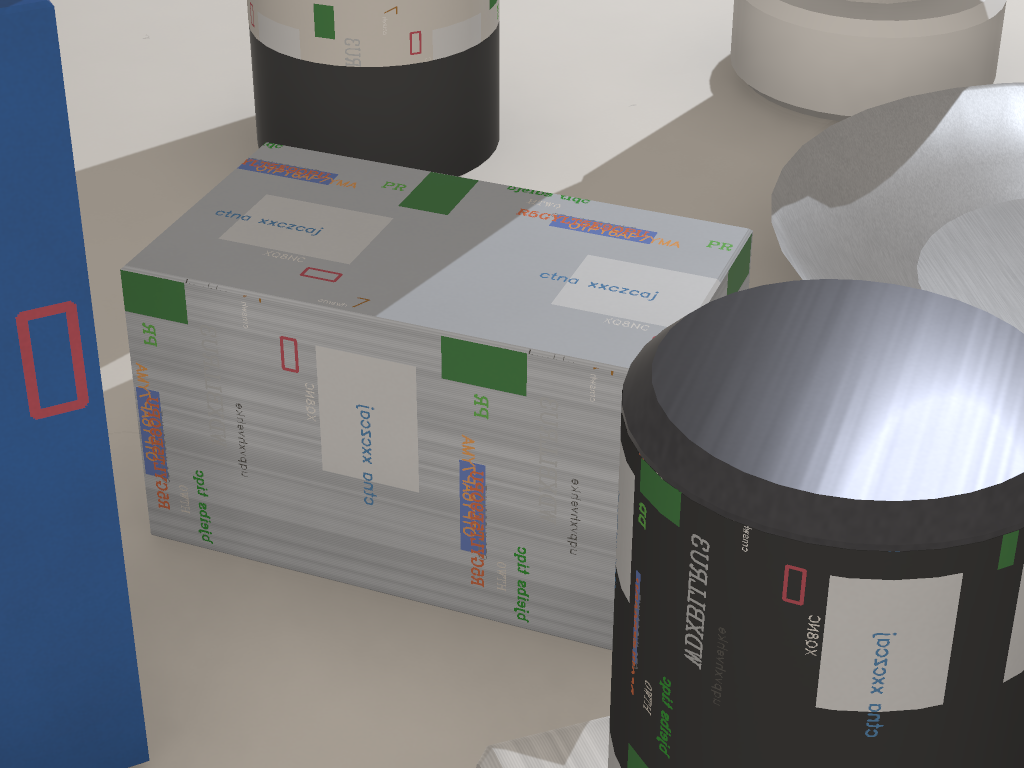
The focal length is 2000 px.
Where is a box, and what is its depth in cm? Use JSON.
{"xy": [407, 377], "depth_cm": 40.2}
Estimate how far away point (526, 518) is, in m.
0.41
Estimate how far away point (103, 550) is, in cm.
36.1
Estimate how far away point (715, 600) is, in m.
0.27
